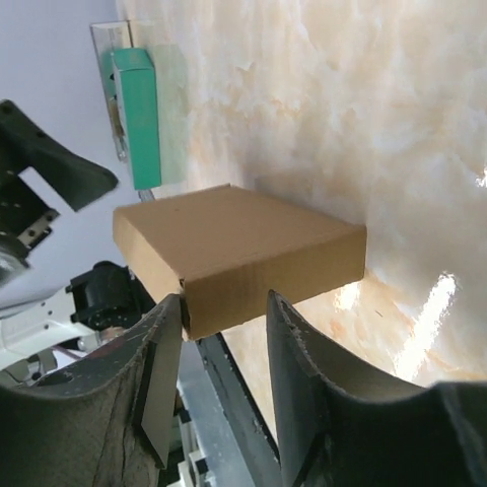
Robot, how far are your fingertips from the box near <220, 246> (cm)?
2.8 cm

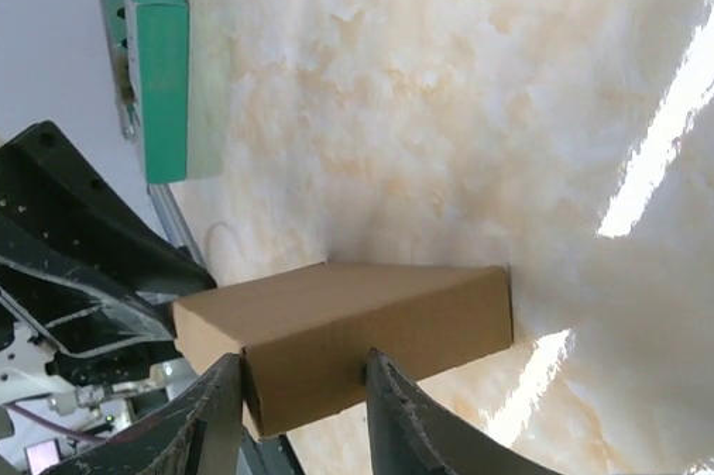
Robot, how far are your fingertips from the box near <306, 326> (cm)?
1.2 cm

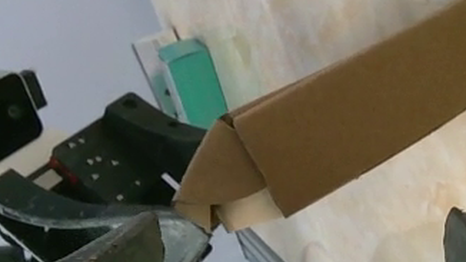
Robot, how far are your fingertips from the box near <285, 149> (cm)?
2.1 cm

